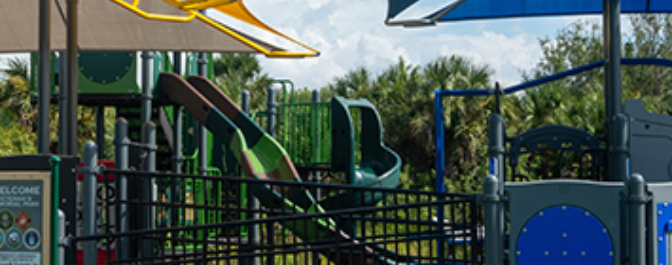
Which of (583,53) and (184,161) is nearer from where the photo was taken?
(184,161)

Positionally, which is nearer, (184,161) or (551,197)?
(551,197)

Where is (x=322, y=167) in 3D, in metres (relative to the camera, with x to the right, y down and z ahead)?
(-0.16, 0.42, 14.39)

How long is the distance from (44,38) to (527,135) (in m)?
5.20

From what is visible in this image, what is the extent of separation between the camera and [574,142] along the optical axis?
12704 millimetres

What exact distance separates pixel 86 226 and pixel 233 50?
5.54 metres

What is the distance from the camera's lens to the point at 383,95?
1048 inches

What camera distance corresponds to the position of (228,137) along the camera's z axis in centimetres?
1171

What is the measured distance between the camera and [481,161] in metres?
23.8

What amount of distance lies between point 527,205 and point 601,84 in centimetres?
2713

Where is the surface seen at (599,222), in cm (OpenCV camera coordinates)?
(190, 65, 864)

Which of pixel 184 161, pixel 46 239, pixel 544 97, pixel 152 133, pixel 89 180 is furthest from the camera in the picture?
pixel 544 97

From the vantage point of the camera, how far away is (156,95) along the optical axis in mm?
14255

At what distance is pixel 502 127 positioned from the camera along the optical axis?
36.9 feet

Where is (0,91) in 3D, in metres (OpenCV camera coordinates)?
(-7.32, -0.89, 25.62)

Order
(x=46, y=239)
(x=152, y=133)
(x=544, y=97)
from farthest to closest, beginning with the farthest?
(x=544, y=97) → (x=152, y=133) → (x=46, y=239)

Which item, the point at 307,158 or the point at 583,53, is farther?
the point at 583,53

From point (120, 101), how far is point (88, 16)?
1.27 meters

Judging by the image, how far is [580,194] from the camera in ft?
28.3

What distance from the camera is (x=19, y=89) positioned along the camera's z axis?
83.5 feet

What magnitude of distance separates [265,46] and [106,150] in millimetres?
6550

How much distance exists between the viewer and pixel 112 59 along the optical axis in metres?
14.5

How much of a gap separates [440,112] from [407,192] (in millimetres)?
4705
